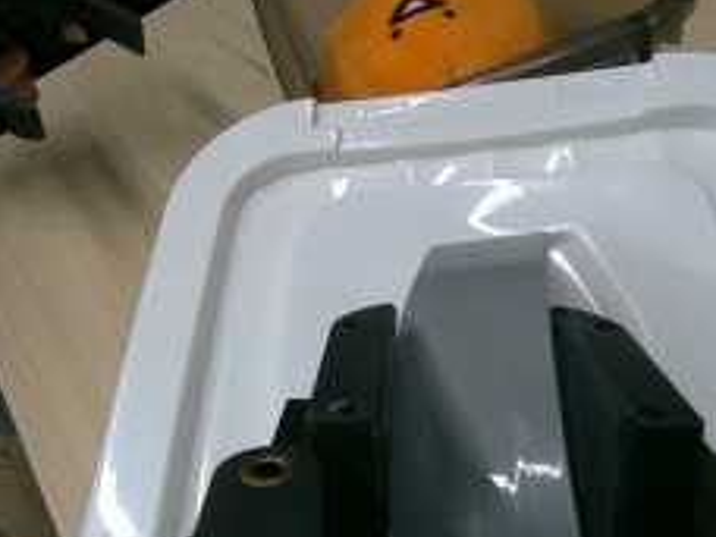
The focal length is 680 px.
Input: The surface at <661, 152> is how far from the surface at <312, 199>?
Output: 88 millimeters.
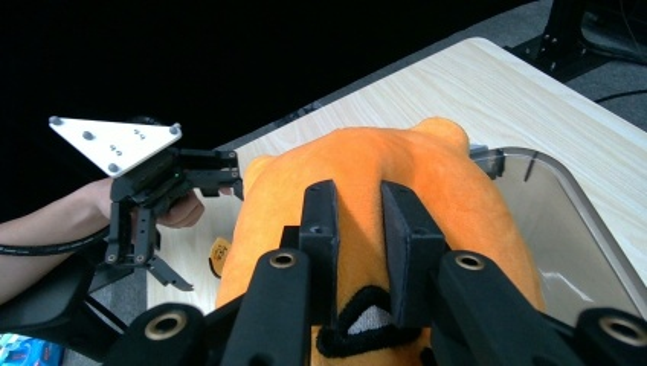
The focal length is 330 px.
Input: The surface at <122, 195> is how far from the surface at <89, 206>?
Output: 112 millimeters.
